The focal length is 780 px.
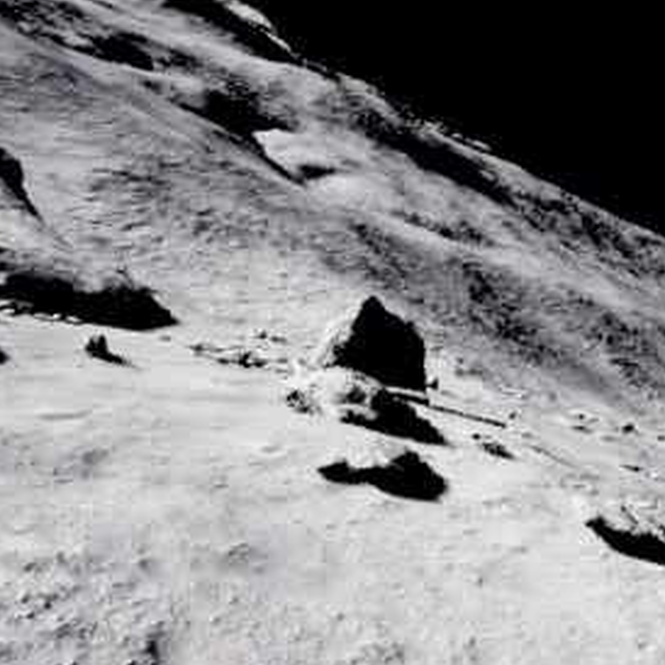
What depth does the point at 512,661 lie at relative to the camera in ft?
32.5

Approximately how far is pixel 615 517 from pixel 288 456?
5471 millimetres

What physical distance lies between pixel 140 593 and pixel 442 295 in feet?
245

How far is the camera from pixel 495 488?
593 inches

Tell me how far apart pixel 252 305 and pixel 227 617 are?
36.9 m

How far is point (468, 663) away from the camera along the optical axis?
31.5 feet

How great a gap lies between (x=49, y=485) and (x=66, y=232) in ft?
134

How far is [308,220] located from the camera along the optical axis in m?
81.9

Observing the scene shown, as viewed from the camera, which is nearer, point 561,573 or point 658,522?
point 561,573

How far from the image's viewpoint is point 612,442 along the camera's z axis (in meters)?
36.6

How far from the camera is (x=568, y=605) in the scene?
11.6 meters

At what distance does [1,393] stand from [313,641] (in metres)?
6.95

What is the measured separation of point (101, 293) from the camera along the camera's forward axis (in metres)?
28.7

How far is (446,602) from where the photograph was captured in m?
10.7

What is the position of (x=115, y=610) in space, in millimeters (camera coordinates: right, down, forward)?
(-2326, 3001, 7882)

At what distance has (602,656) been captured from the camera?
10.6m

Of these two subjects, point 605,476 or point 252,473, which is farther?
point 605,476

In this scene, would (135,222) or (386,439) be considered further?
(135,222)

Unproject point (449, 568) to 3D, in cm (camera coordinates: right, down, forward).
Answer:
(162, 348, 1166)

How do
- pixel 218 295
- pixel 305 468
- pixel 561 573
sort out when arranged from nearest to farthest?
pixel 561 573
pixel 305 468
pixel 218 295

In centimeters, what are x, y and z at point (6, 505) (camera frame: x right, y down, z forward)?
(-407, 216, 901)

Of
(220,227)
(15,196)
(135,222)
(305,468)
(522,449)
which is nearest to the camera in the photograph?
(305,468)

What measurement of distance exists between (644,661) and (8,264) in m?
22.6
